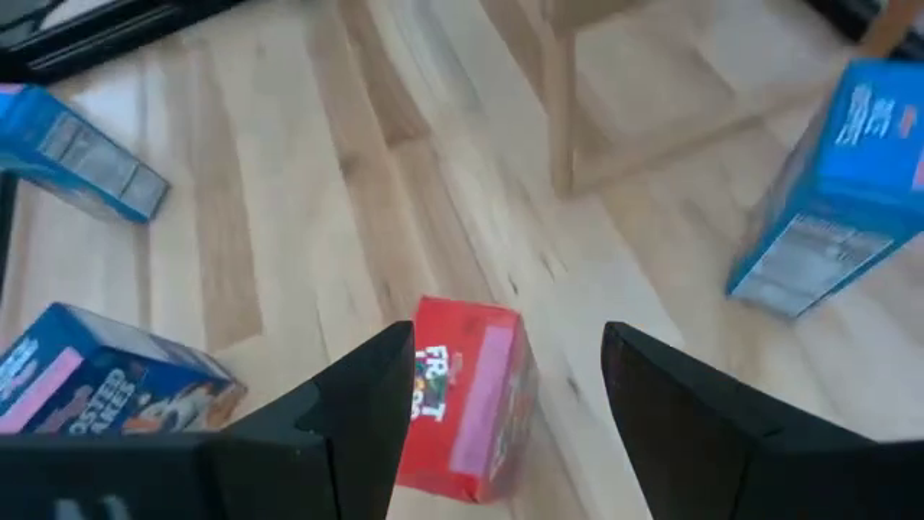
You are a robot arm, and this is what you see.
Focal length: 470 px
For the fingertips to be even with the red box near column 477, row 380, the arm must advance 6.2cm.
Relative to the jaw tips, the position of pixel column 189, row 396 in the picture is lower.
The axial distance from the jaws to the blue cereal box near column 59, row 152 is 24.7cm.
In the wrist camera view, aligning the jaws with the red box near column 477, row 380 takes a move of 0.6cm to the left and 5.2cm down.
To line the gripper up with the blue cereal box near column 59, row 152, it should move 30.5cm to the left and 1.5cm up.
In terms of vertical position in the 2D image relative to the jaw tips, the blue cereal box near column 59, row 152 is further up.
